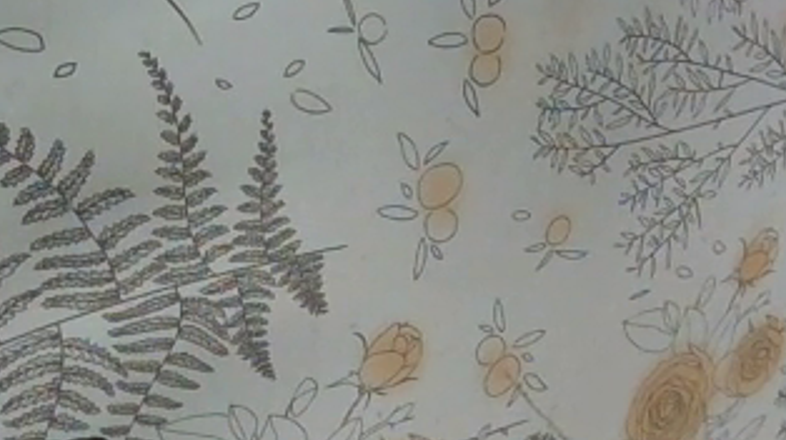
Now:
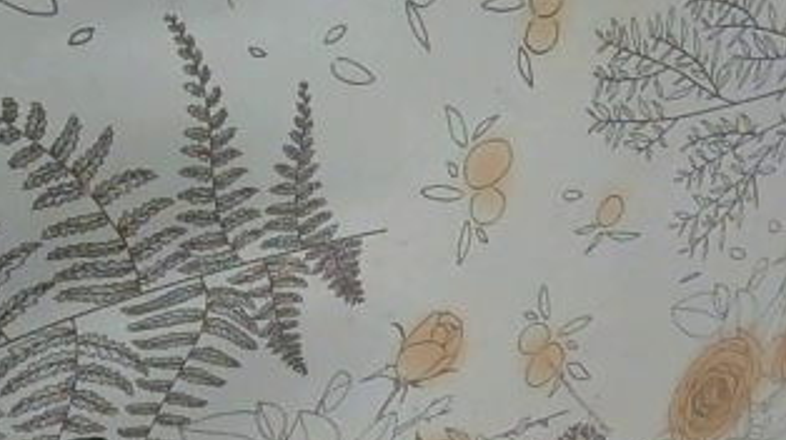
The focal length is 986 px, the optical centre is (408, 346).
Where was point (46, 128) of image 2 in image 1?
[34, 151]
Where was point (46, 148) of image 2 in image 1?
[34, 169]
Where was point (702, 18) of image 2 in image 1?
[636, 54]
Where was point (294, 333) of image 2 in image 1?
[262, 341]
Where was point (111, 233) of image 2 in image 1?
[92, 246]
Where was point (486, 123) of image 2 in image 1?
[437, 149]
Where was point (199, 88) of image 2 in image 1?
[171, 116]
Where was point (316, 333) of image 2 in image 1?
[283, 341]
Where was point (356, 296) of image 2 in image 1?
[320, 307]
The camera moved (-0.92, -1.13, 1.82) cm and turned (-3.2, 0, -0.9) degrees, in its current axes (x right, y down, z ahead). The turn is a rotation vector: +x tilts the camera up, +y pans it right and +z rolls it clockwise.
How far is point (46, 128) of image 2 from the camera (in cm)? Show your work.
Match in image 1: (34, 151)
Lens distortion: small
With the camera's turn undone = (34, 151) rotated by (3.2, 0, 0.9) degrees = (33, 87)
Disparity in y = 87 - 128 = -41 px
Pixels from centre = 87 - 346 = -259 px
Depth = (focal length · move down - pixels from centre · move ahead) / disparity = (986 · (-1.13) - (-259) · 1.82) / (-41) = (-1114.18 - (-471.38)) / (-41) = -642.8 / (-41) = 15.7 cm
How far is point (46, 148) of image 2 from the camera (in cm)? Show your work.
Match in image 1: (34, 169)
Lens distortion: small
With the camera's turn undone = (34, 169) rotated by (3.2, 0, 0.9) degrees = (33, 106)
Disparity in y = 106 - 148 = -42 px
Pixels from centre = 106 - 346 = -240 px
Depth = (focal length · move down - pixels from centre · move ahead) / disparity = (986 · (-1.13) - (-240) · 1.82) / (-42) = (-1114.18 - (-436.8)) / (-42) = -677.38 / (-42) = 16.1 cm
